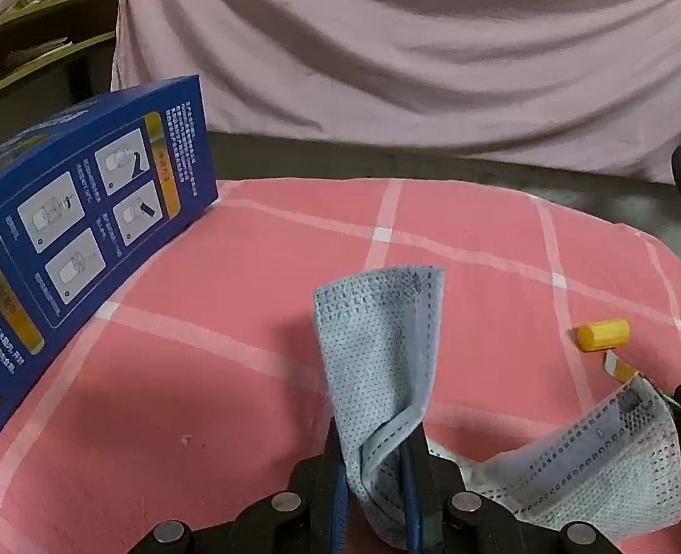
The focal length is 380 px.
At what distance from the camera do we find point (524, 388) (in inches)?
5.18

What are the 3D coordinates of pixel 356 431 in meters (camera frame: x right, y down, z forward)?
(0.004, 0.039, 0.091)

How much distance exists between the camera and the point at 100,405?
0.356 feet

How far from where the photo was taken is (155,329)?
135 mm

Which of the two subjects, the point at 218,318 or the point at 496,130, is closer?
the point at 218,318

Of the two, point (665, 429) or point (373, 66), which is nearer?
point (665, 429)

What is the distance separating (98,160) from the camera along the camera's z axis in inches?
4.85

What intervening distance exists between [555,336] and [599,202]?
106.8 cm

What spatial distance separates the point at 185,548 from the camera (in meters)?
0.06

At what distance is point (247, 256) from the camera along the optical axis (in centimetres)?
17.7

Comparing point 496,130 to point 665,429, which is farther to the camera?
point 496,130

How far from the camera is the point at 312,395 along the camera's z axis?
124 millimetres

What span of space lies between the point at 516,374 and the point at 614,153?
997 mm

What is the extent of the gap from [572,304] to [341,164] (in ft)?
3.14

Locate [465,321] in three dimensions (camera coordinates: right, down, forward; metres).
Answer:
(0.054, 0.019, 0.159)

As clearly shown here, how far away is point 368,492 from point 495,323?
101 millimetres

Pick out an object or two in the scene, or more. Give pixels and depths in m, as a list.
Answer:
- grey face mask (387, 361): 0.095 m

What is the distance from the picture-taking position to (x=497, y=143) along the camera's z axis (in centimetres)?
85.7
